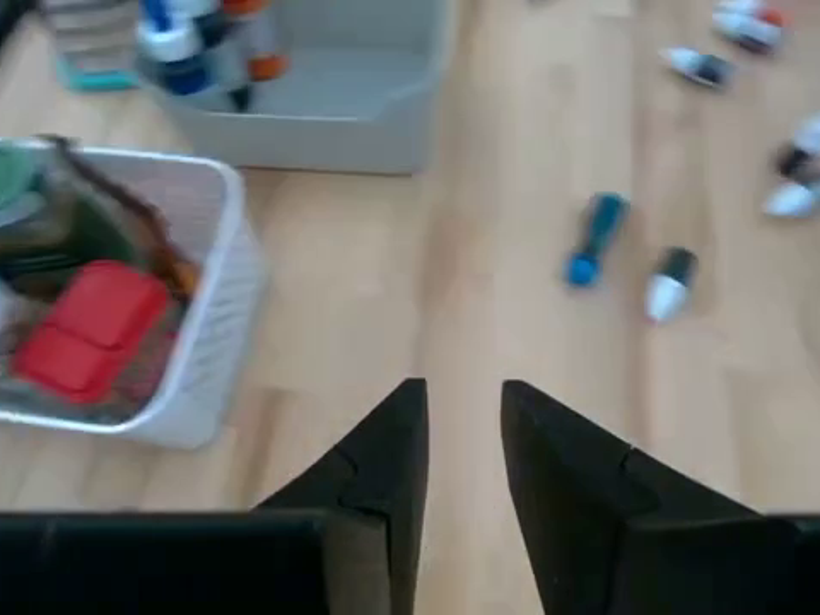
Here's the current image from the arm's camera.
Input: Does a rightward nudge carry the bottle at column 265, row 70 away from the centre or toward the centre of the image?
Output: Toward the centre
Input: In photo terms, if a rope tied to the bottle at column 265, row 70 is pulled leftwards, does the bottle at column 265, row 70 move toward the centre or away from the centre?
Output: Away from the centre
